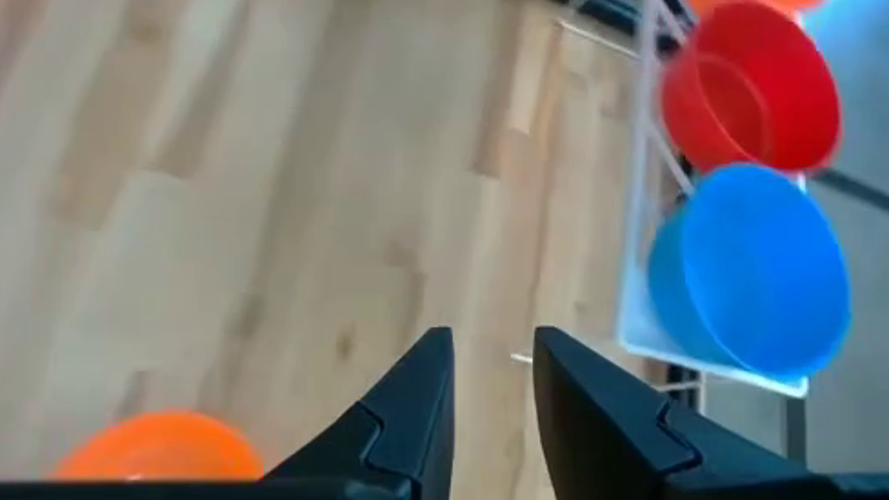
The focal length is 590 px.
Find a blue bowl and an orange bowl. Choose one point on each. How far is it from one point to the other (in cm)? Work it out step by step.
Blue bowl: pixel (746, 270), depth ≈ 36.8 cm
Orange bowl: pixel (168, 444), depth ≈ 34.7 cm
Gap across the image ≈ 36.6 cm
Depth gap = 36.8 − 34.7 = 2.1 cm
Straight-line distance = √(gap across the image² + depth gap²) = √(36.6² + 2.1²) = 36.7 cm
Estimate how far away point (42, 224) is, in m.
0.37
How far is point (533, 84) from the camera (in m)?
0.54
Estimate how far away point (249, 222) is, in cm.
41.8
